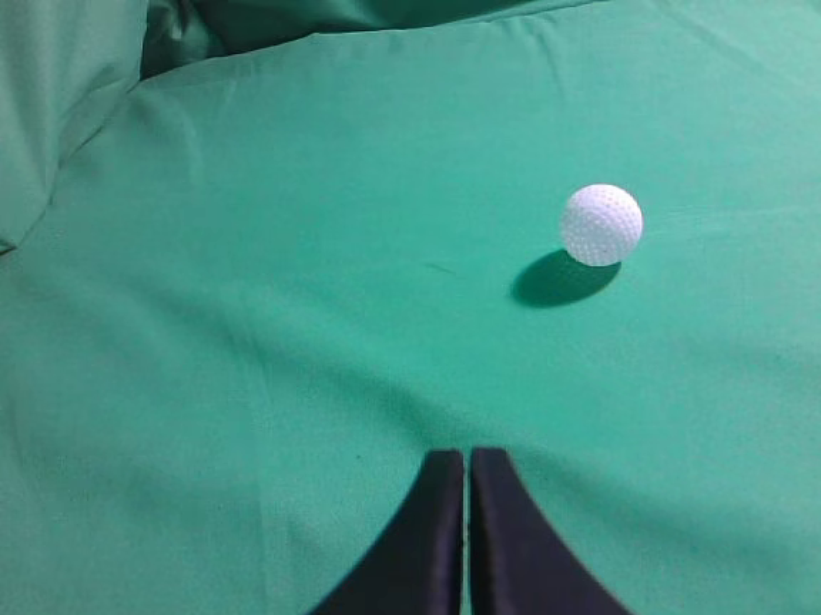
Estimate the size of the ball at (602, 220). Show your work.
Physical size: about 3.7 cm
Edge pixels: (602, 184), (602, 265)
Apparent size = 265 - 184 = 81 px
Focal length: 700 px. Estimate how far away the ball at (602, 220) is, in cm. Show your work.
Depth = focal length * physical size / apparent size = 700 * 3.7 / 81 = 32.0 cm
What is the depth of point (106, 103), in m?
0.480
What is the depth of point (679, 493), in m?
0.257
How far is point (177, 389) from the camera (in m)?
0.311
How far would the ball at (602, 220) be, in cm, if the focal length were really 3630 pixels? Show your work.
Depth = focal length * physical size / apparent size = 3630 * 3.7 / 81 = 165.8 cm
